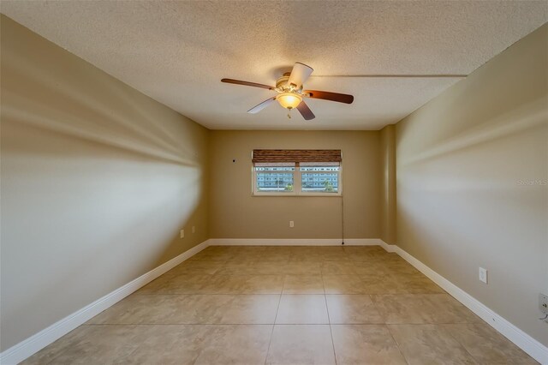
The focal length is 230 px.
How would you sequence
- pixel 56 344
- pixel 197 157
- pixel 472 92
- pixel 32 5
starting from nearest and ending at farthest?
pixel 32 5, pixel 56 344, pixel 472 92, pixel 197 157

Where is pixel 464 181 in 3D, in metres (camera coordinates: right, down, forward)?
(1.87, -0.01, 2.23)

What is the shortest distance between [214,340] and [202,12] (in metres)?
2.28

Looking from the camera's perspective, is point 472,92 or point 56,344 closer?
point 56,344

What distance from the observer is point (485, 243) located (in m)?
1.98

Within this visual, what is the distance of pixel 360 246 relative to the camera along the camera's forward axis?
4.25 meters

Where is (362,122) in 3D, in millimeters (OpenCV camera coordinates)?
(1482, -1009, 3805)

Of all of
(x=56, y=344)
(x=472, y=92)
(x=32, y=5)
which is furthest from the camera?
(x=472, y=92)

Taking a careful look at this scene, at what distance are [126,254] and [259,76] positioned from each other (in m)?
2.28

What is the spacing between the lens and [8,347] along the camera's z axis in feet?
4.79

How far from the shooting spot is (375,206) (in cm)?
436

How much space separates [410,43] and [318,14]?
79 cm

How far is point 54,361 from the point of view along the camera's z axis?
5.07 feet

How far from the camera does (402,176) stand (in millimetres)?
3625

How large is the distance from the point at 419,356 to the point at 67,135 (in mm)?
3098

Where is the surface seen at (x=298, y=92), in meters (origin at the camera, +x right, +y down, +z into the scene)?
(0.22, -0.80, 2.04)

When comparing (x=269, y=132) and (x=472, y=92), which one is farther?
(x=269, y=132)

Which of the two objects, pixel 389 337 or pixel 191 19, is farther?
pixel 389 337

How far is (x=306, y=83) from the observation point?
2.38 meters

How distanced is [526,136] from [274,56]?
194 cm

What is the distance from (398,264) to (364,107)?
2.31 metres

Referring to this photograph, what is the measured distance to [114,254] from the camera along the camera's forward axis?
2252 mm

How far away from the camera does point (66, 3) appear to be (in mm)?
1357
